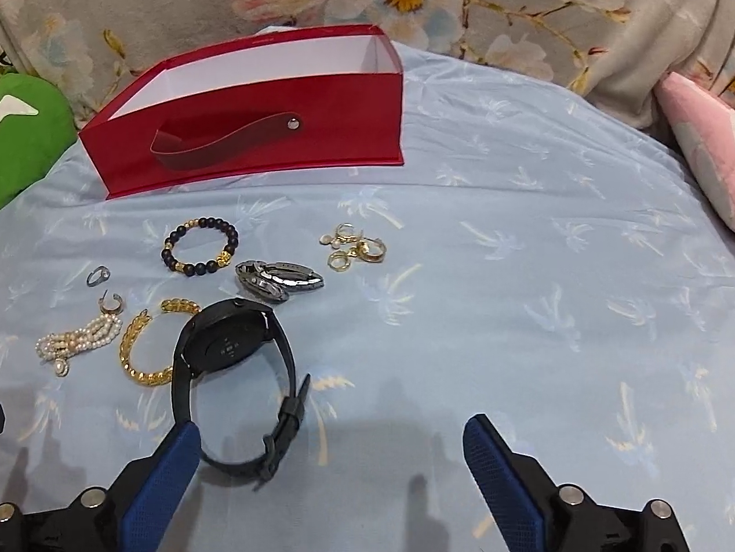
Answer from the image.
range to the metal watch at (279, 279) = 21.0 cm
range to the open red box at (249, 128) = 26.8 cm
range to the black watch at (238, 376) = 18.2 cm
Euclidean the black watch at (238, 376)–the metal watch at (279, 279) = 6.3 cm
